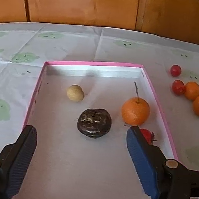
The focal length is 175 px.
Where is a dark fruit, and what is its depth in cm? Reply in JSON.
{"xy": [94, 122], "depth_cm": 22.0}
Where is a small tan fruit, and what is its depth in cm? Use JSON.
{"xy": [75, 92], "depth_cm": 26.6}
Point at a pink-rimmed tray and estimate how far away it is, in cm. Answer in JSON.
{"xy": [48, 65], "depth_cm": 32.1}
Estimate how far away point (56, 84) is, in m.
0.312
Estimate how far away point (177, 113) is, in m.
0.268
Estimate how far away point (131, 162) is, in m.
0.199
